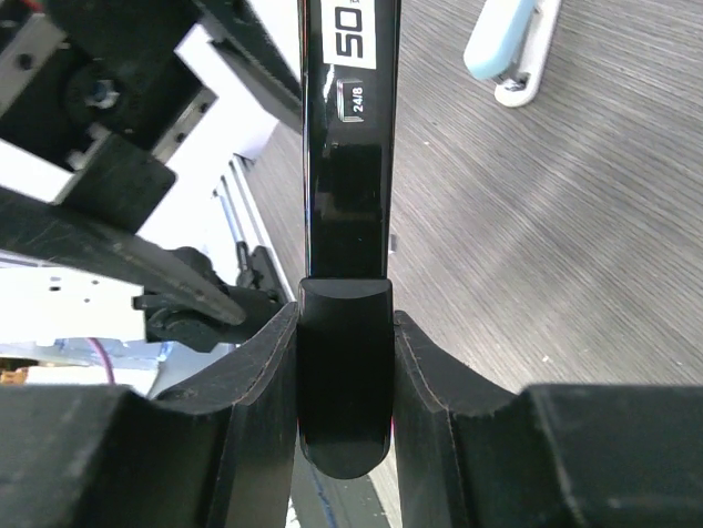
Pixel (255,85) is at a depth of 19.0 centimeters.
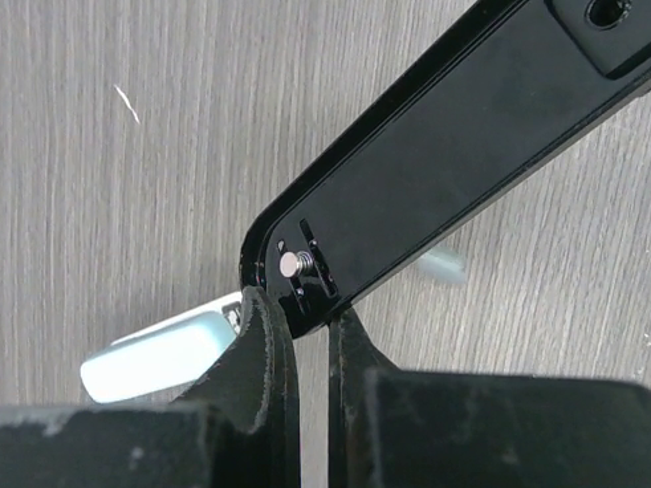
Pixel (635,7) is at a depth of 8.9 centimeters.
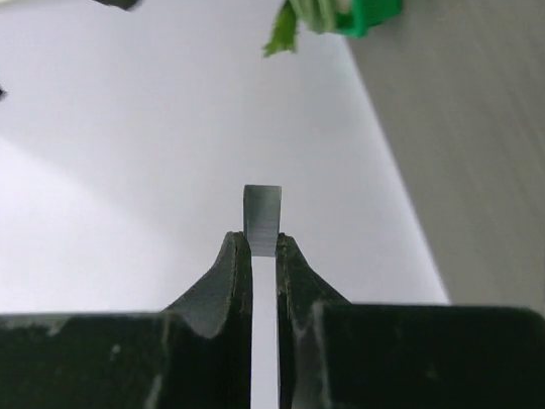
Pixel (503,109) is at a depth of 35.0 centimeters.
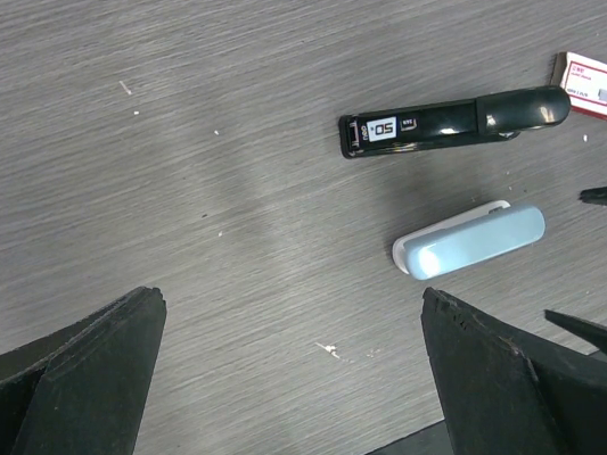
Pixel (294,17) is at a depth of 32.2 centimeters.
